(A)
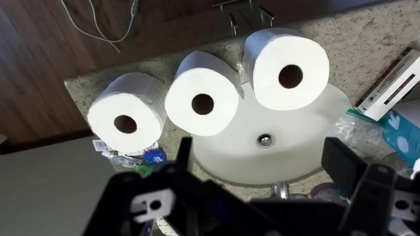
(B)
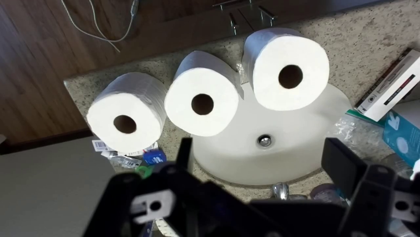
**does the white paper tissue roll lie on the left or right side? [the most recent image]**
Left

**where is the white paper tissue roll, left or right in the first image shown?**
Left

